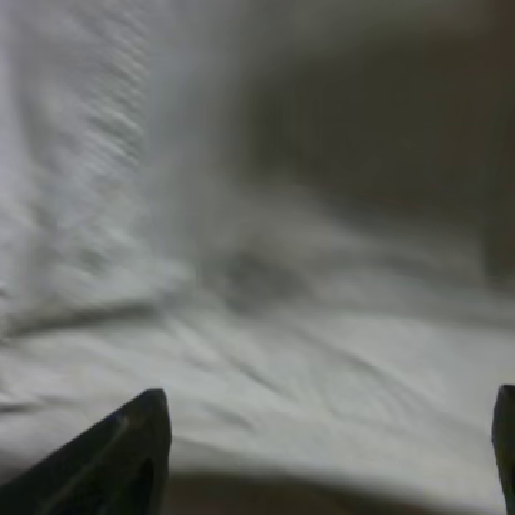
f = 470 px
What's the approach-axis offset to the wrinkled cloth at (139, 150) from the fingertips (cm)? 6.1 centimeters
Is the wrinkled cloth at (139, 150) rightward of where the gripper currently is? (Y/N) N
